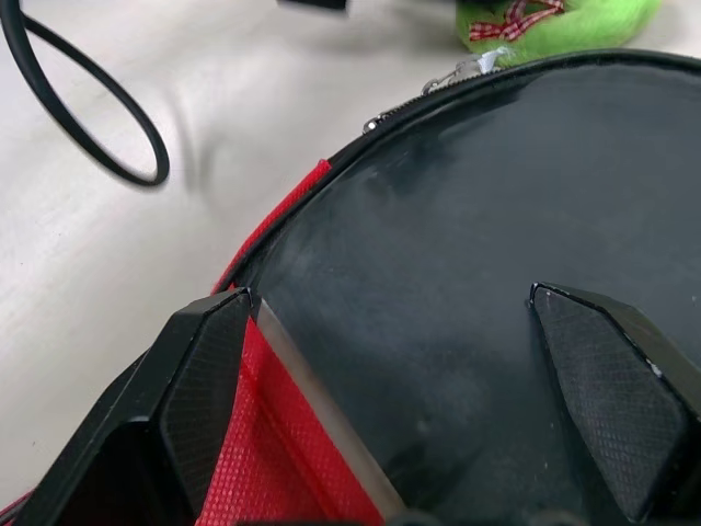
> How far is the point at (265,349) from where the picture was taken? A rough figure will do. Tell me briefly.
About 11cm from the camera.
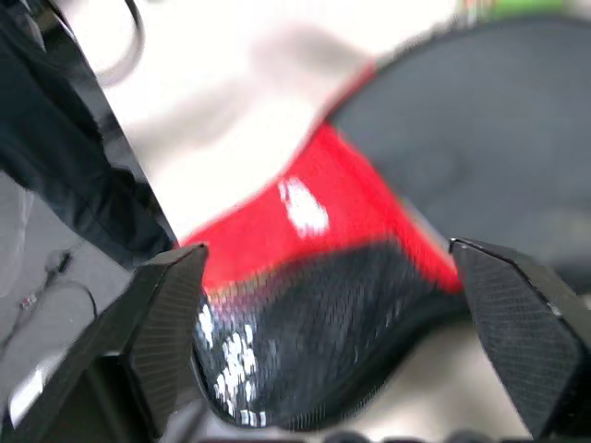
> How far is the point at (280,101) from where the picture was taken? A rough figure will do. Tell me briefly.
About 28cm from the camera.
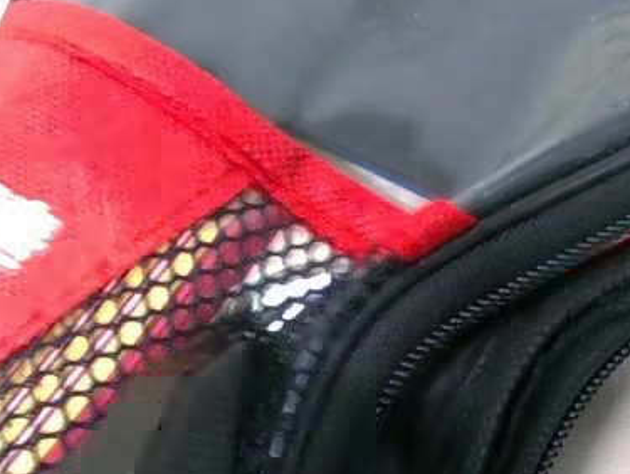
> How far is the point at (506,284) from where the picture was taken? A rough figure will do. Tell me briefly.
About 9cm from the camera.
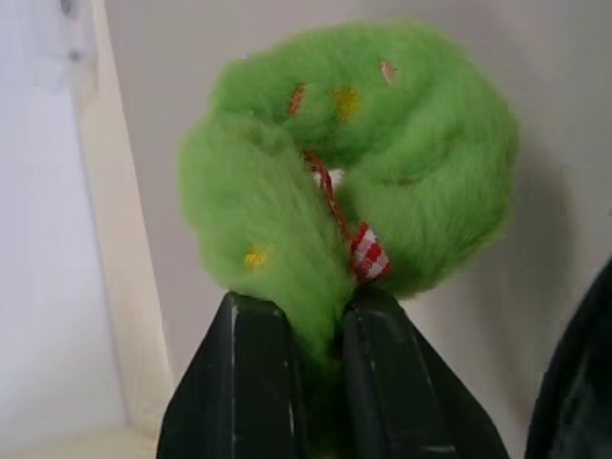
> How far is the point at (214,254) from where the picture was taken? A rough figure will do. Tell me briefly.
About 9cm from the camera.
